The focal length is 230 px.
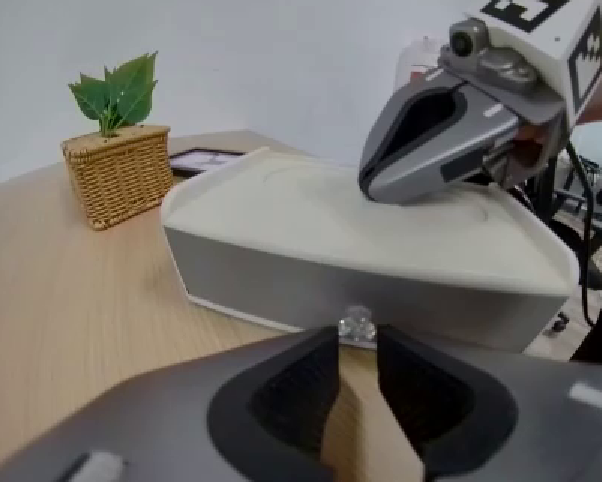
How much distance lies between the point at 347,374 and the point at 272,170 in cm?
16.5

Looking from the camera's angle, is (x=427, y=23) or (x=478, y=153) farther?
(x=427, y=23)

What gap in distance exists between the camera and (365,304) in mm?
113

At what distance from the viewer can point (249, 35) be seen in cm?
66.6

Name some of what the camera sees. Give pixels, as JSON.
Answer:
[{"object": "small clear knob", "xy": [358, 325]}]

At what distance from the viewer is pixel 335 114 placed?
103.5cm

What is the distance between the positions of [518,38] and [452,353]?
15.7 centimetres

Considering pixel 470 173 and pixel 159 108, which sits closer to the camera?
pixel 470 173

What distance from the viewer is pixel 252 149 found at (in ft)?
1.86

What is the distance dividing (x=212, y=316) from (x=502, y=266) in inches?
7.23

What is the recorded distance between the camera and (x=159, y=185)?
0.963ft

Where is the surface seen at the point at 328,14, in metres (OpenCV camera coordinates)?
(0.069, -1.007, 0.723)

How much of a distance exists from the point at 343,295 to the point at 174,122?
90.1 centimetres

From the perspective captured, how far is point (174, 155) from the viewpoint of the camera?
19.40 inches

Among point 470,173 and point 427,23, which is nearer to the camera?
point 470,173

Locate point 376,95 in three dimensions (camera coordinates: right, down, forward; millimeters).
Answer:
(403, -837, 1084)

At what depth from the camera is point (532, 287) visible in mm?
77

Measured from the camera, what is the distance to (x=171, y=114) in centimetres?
70.7
